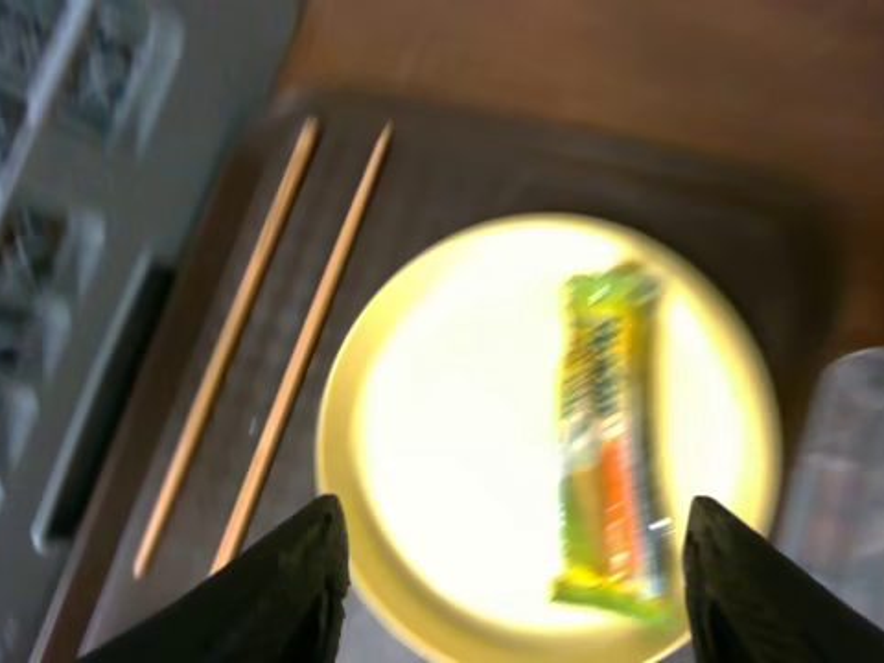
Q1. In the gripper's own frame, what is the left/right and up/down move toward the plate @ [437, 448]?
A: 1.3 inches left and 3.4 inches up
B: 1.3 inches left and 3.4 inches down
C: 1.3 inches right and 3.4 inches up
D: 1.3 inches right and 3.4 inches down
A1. B

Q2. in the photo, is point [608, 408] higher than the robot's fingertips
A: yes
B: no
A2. A

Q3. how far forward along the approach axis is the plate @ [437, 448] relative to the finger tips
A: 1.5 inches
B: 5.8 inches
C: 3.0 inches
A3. B

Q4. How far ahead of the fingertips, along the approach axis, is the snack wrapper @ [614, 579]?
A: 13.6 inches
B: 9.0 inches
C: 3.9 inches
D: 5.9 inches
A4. C

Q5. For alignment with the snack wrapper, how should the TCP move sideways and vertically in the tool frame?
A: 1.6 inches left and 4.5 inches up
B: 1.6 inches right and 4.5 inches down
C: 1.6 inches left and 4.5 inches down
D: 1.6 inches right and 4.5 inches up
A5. B

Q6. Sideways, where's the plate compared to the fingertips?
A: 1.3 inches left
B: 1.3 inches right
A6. A

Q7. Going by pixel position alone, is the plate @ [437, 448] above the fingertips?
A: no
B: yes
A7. B

